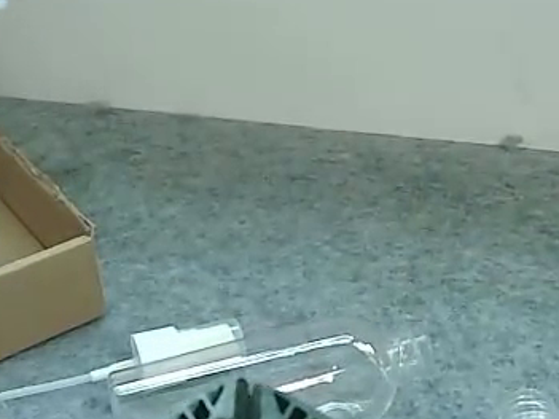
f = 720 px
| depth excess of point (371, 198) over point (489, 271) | 0.057 m |
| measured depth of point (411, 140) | 0.443 m |
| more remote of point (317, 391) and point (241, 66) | point (241, 66) |
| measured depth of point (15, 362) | 0.291 m |
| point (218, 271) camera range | 0.338 m |
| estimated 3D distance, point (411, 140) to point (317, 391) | 0.215 m |
